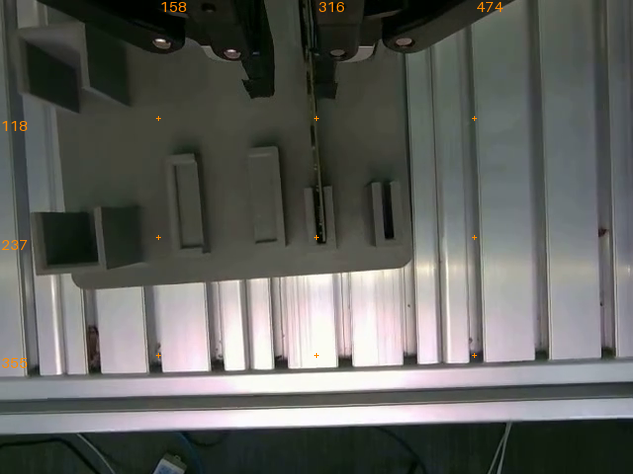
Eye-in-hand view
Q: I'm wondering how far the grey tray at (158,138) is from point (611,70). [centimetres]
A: 27.1 cm.
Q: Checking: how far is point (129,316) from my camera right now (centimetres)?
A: 24.5 cm.
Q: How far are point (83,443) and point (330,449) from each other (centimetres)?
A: 71.9 cm.
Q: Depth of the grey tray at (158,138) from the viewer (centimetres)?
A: 23.2 cm.
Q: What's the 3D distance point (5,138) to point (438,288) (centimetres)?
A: 28.4 cm.
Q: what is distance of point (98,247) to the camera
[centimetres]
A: 19.8 cm.
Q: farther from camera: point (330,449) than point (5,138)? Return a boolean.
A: True
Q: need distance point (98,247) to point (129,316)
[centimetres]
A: 6.6 cm.
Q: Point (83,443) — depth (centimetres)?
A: 112.6 cm.
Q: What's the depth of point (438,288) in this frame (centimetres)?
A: 23.9 cm.
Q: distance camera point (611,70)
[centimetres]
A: 22.9 cm.
